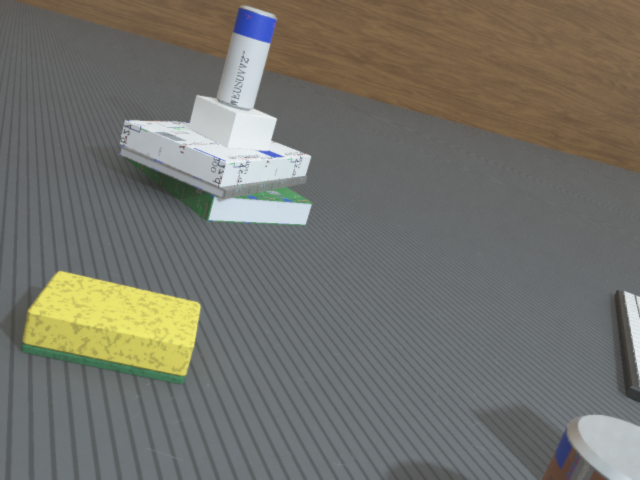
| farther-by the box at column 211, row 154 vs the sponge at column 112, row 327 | 15 inches |
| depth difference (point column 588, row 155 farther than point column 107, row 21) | 60 inches |
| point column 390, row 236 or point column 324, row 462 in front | point column 324, row 462 |
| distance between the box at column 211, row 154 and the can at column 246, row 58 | 6 inches |
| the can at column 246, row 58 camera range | 35 inches |
